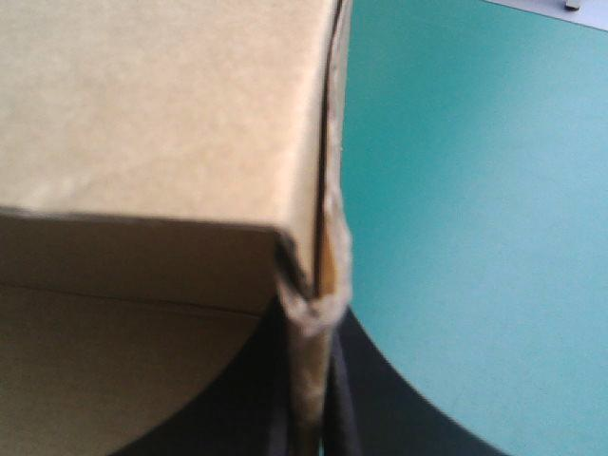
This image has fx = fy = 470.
Measured from the camera, pixel <498, 150> is 31 cm away.
The estimated depth of pixel <458, 53> from the camera is 37 cm.
Of pixel <393, 202> and pixel <577, 301>, the camera is farther from pixel <393, 202>.
